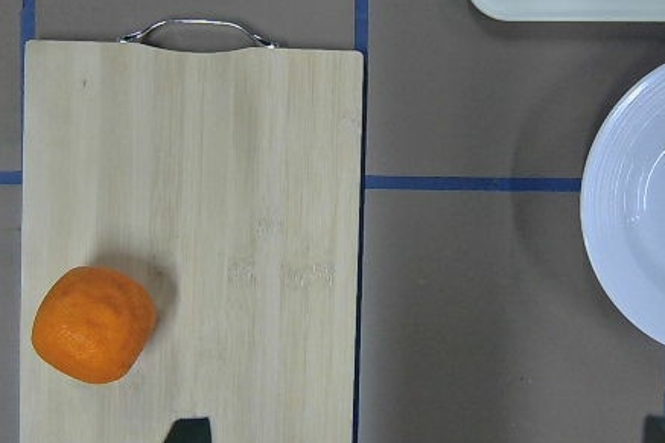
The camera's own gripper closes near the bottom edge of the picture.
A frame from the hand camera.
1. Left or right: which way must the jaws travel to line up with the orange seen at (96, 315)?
left
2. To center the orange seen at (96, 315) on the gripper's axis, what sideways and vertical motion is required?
left: 18.5 cm / down: 5.9 cm
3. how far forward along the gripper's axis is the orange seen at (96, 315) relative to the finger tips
28.0 cm
